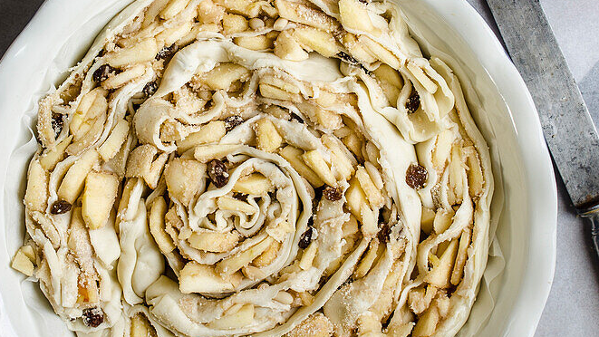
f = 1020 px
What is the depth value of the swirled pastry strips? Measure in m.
About 0.469 meters
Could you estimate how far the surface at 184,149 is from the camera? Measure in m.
About 0.467 meters
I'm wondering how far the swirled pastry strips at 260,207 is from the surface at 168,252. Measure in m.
About 0.047 meters
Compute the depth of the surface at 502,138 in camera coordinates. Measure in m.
About 0.468 meters
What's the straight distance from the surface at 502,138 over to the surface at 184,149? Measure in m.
About 0.146 meters
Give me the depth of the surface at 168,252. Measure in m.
About 0.463 meters
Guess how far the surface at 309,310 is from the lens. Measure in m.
About 0.464 meters
